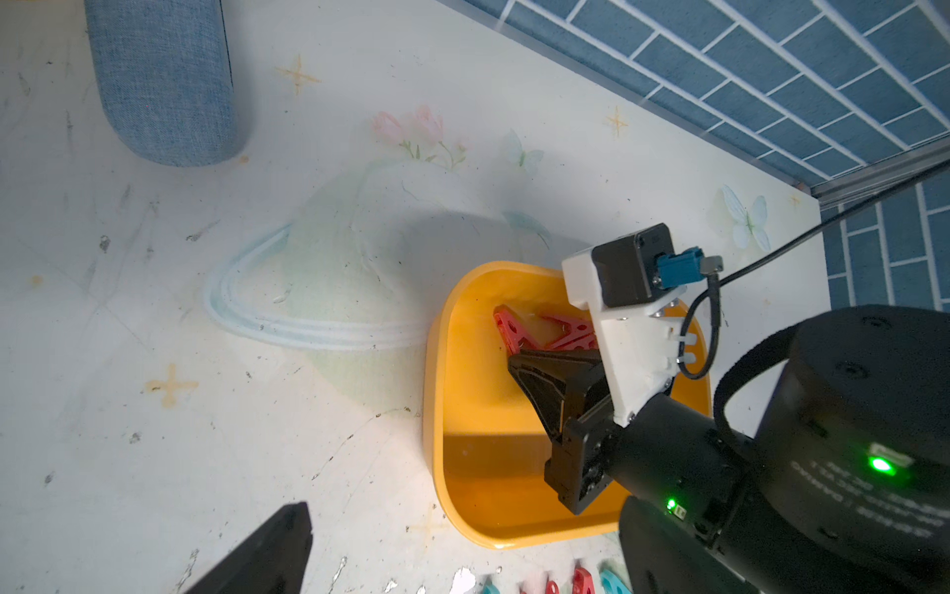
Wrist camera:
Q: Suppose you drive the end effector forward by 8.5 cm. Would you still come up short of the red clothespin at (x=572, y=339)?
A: yes
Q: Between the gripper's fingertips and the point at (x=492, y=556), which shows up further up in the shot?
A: the gripper's fingertips
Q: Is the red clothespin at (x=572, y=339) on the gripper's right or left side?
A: right
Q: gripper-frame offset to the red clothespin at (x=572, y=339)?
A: right by 9.5 cm, down by 6.2 cm, forward by 19.1 cm
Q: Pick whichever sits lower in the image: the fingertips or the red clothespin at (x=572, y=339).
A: the fingertips
